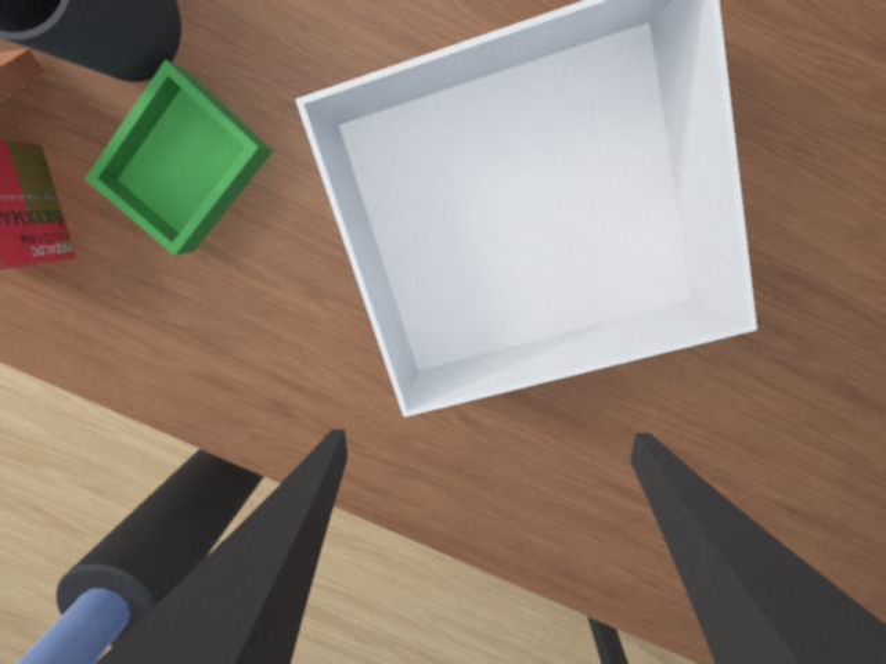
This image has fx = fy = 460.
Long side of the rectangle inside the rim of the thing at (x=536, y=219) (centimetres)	20.0
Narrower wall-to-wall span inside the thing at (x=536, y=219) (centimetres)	17.7
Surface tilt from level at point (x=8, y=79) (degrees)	90
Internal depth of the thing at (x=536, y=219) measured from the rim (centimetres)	6.9
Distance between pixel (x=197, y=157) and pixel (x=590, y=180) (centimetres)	26.1
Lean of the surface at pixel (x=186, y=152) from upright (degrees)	90
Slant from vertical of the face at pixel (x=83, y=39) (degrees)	0
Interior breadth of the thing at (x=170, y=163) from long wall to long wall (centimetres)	5.9
